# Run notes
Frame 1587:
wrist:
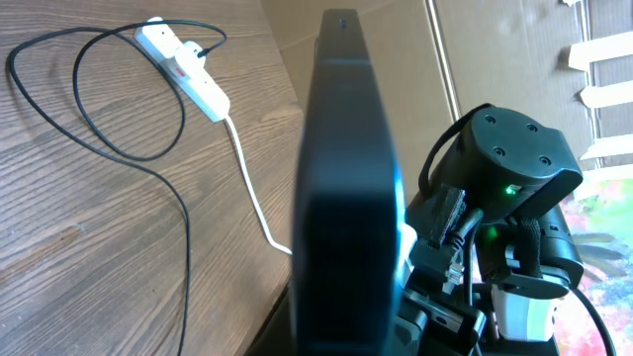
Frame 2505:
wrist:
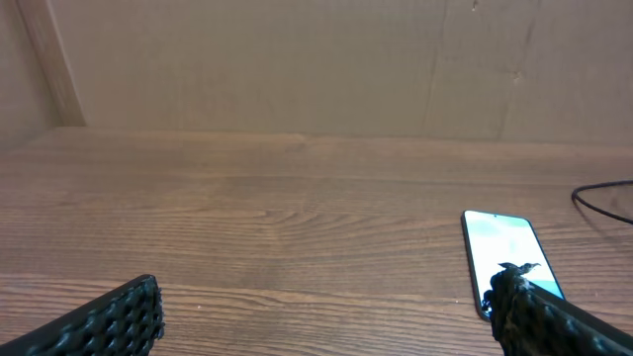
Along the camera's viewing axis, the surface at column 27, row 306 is 28 cm out.
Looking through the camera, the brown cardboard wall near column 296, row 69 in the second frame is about 57 cm away.
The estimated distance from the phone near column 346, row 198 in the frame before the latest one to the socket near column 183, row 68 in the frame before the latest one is 57 cm.
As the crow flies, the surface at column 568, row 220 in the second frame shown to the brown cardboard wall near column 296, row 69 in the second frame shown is 46 cm.
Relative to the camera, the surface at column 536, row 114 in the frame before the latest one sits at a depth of 86 cm.
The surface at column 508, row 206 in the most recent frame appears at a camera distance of 42 cm.
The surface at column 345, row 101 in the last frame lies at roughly 59 cm from the camera.
